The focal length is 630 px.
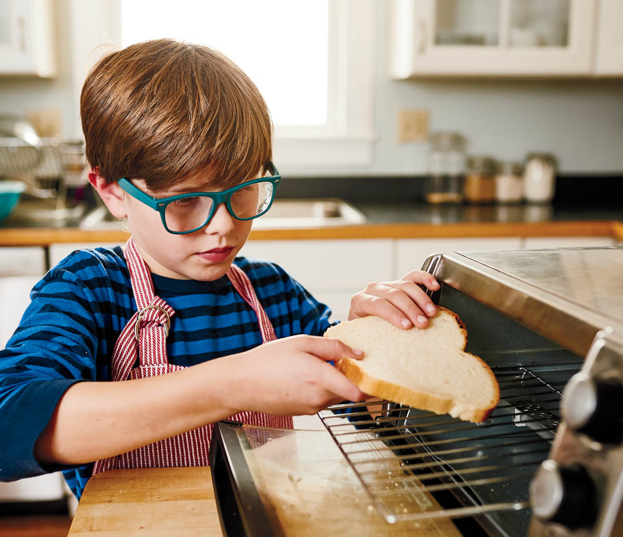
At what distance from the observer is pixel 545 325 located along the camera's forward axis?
0.52m

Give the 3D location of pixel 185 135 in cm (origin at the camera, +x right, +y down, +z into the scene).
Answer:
(-17, -17, 83)

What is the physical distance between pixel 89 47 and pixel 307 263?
1.26 m

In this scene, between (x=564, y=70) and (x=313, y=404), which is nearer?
(x=313, y=404)

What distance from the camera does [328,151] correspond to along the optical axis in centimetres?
262

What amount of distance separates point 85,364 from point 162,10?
216 centimetres

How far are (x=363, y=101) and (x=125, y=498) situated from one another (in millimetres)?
2189

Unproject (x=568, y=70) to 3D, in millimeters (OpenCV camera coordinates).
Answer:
(954, -735, 2324)

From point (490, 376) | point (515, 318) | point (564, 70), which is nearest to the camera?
point (515, 318)

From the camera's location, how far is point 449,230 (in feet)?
6.78

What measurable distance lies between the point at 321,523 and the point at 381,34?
2357mm

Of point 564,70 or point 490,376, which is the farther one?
point 564,70

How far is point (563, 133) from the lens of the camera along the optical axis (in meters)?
2.76

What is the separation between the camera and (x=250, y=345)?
41.5 inches

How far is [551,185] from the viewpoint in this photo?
2.64 metres

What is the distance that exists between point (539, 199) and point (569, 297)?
2.24 m

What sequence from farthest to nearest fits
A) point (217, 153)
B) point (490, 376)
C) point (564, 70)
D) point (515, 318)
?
point (564, 70) > point (217, 153) > point (490, 376) > point (515, 318)

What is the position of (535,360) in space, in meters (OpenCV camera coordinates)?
(0.26, 0.11, 0.73)

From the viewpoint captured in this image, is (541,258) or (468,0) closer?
(541,258)

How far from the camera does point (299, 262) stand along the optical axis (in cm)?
204

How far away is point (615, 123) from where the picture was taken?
9.11 feet

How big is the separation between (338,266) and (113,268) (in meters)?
1.17

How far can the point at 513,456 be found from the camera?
668 mm
